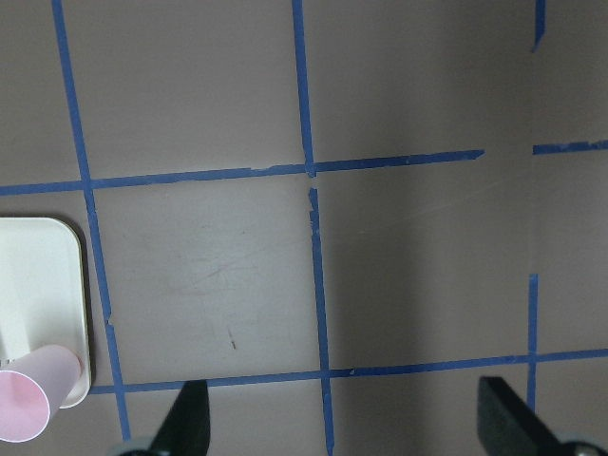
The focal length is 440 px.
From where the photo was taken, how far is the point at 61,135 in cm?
46.3

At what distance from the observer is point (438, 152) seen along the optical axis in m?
0.47

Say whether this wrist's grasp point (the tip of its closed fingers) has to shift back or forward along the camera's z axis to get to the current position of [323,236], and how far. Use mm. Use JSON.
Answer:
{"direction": "forward", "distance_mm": 325}

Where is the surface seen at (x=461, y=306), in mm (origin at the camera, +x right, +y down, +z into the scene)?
(176, 87, 501)

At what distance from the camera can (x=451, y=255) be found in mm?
490

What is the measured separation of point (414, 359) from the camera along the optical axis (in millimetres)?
512

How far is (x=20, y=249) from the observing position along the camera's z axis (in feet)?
1.58

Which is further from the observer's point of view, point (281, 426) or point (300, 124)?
point (281, 426)

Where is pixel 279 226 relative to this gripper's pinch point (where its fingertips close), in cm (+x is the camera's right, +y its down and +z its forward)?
(-4.2, -6.1, 32.2)

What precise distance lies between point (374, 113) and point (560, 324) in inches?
12.69

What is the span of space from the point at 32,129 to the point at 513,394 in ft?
1.66

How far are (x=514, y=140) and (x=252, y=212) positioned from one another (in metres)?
0.29

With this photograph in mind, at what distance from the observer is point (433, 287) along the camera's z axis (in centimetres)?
49.6

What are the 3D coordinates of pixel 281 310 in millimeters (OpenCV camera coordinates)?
(-28, 91, 500)

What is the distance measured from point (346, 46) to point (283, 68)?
6.8cm

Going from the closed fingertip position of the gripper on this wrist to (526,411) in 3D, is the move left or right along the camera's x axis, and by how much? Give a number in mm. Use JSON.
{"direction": "right", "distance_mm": 48}

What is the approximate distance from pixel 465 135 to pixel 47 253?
47.0 cm

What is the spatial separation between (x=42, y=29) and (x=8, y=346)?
0.35 m

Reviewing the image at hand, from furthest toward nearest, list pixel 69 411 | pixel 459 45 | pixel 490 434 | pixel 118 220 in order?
pixel 69 411 → pixel 118 220 → pixel 459 45 → pixel 490 434

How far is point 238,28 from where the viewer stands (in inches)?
17.55

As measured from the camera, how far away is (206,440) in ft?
0.47

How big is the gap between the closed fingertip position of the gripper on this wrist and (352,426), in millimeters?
409

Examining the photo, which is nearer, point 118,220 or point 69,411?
point 118,220

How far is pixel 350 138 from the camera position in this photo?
1.530ft

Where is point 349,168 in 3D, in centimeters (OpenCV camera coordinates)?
(4.6, -6.6, 47.2)

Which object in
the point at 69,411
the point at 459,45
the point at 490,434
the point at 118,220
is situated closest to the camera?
the point at 490,434
